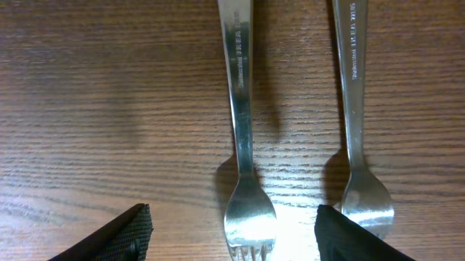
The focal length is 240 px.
Which direction, right or left, gets the thin metal utensil at column 367, row 200 over to the handle at column 236, row 13?
=> left
Toward the handle at column 236, row 13 in the image: is the thin metal utensil at column 367, row 200 moved up or down?
=> up
